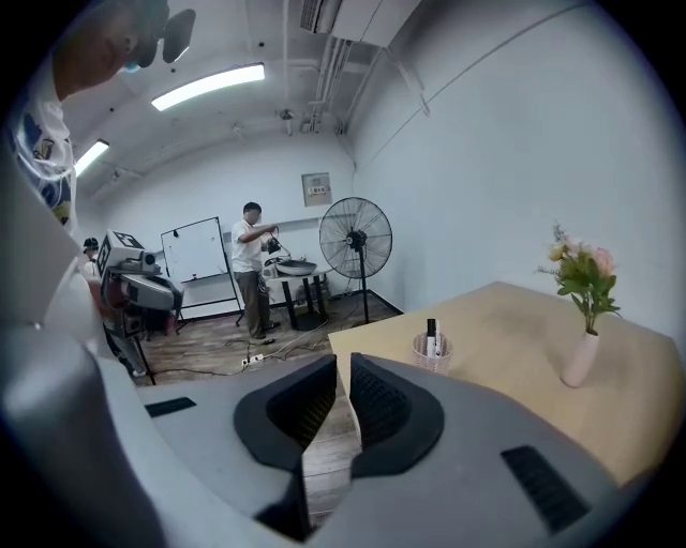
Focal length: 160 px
farther item, the holder seen at (431, 353) vs the standing fan seen at (356, 244):
The standing fan
additional distance the person seen at (254, 268) beyond the surface at (352, 343):
1.25m
est. distance the holder seen at (431, 353) to the standing fan seen at (356, 244):
1.36m
range the surface at (352, 343) to the surface at (357, 322):
1.59m
measured depth of the surface at (348, 229):
1.56m
